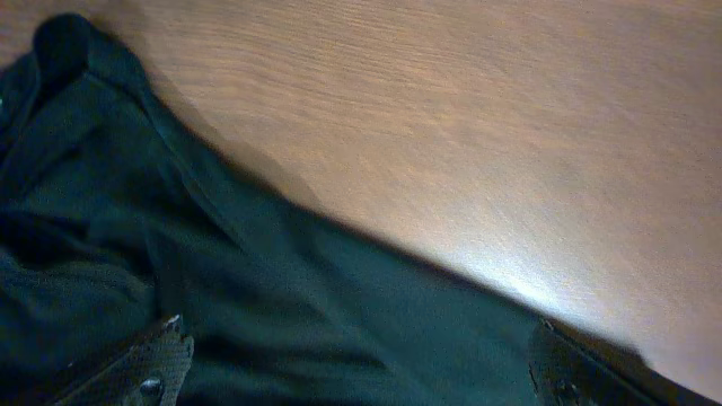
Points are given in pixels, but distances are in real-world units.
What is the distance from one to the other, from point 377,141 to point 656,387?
21.1 centimetres

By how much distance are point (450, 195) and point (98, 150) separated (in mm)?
249

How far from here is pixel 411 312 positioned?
271 millimetres

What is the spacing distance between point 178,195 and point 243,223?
50 millimetres

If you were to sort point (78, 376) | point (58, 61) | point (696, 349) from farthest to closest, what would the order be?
point (696, 349)
point (58, 61)
point (78, 376)

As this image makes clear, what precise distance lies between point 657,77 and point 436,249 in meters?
0.193

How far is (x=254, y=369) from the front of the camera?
0.271 meters

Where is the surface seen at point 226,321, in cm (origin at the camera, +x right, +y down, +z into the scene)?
(-9.7, 8.9, 26.9)

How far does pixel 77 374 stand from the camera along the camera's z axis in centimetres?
6.2

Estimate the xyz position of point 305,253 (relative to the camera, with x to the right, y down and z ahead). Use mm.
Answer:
(-38, 37, 265)

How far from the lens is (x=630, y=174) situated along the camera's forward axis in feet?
0.852

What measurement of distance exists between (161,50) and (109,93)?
4.5 centimetres

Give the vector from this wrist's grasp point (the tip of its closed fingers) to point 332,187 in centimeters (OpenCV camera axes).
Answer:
(-1.8, -4.5, 16.5)

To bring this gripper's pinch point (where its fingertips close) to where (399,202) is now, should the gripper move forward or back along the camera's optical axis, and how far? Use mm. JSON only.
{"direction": "forward", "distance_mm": 166}

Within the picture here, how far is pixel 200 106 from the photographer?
250 millimetres

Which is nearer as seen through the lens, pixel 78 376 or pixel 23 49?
pixel 78 376

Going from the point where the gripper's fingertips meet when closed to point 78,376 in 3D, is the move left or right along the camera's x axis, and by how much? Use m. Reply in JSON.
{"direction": "left", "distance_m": 0.047}

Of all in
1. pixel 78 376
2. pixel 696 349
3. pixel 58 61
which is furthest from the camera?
pixel 696 349

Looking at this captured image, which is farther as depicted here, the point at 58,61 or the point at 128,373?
the point at 58,61

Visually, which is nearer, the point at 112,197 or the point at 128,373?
the point at 128,373

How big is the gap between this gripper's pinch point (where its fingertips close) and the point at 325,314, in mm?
183

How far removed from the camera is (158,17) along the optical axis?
241mm

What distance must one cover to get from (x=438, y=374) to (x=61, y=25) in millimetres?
355

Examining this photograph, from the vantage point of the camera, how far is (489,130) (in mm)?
254

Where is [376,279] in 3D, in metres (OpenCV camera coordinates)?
(0.014, 0.057, 0.269)

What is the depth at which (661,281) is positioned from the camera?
27.2 cm

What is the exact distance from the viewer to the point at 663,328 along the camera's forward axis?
0.278 metres
